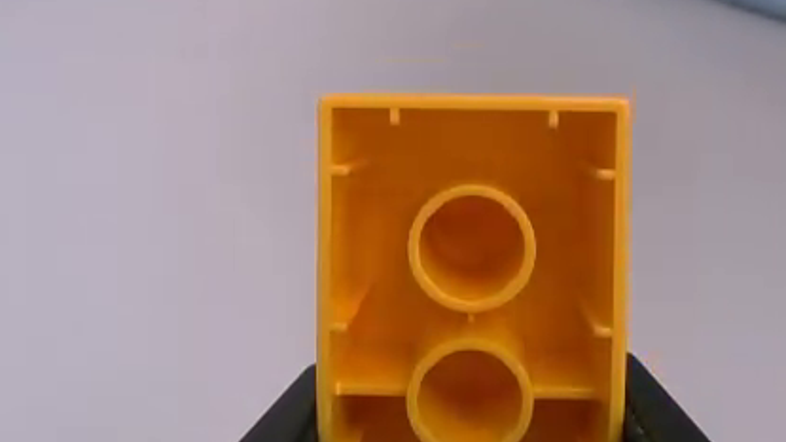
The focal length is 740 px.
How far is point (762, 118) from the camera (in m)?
0.411
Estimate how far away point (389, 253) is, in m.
0.090
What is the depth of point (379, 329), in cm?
9.1
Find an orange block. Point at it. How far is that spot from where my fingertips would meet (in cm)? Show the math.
Where the fingertips would meet: pixel (470, 399), depth ≈ 9.5 cm
Orange block: pixel (476, 331), depth ≈ 8.4 cm
Forward = object depth - fingertip depth = 8.4 - 9.5 = -1.1 cm
Right of the fingertips ≈ 0.1 cm
Down from the fingertips ≈ -1.2 cm
Total distance = √(forward² + right² + down²) = √((-1.1)² + 0.1² + (-1.2)²) = 1.6 cm
